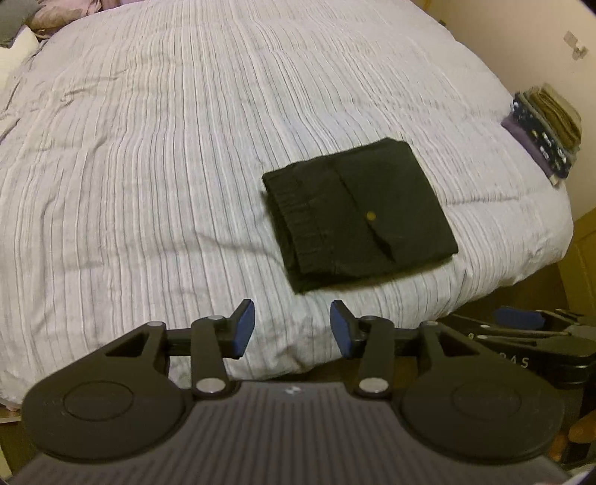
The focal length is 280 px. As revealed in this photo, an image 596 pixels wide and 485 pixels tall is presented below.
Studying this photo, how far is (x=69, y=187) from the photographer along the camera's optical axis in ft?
1.34

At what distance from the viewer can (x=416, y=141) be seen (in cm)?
59.7

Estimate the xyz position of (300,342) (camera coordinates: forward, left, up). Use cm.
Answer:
(40.0, -0.8, -15.1)

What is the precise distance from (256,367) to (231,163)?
1.155 feet

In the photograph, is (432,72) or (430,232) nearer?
(430,232)

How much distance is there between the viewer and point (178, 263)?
1.334ft

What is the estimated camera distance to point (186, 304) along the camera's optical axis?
381 millimetres

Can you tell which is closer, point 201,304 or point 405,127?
point 201,304

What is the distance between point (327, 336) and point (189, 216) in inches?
11.39

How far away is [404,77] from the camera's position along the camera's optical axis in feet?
2.34

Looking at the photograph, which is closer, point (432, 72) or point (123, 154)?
point (123, 154)

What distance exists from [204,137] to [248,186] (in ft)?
0.50

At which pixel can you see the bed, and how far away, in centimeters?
[148,149], 47.8 centimeters

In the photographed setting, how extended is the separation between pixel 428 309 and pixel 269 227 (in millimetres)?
310

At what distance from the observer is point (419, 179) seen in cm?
50.6

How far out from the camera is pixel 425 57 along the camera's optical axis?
0.81 meters

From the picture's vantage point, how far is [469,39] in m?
1.33

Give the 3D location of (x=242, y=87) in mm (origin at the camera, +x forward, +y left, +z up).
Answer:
(604, 130, 378)
